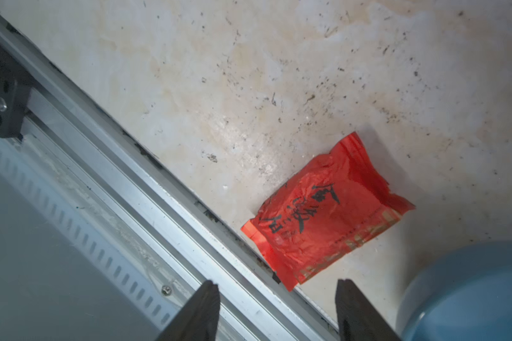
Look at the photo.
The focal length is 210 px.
**Question:** With depth held fixed, what translation aligns the gripper with the rail seen at 110,157?
A. left: 5.9 inches, then up: 0.3 inches
B. right: 5.9 inches, then up: 0.3 inches
**Answer:** A. left: 5.9 inches, then up: 0.3 inches

**Question:** the depth at the rail seen at 110,157?
A. 1.7 inches
B. 7.5 inches
C. 4.5 inches
D. 2.7 inches
**Answer:** B. 7.5 inches

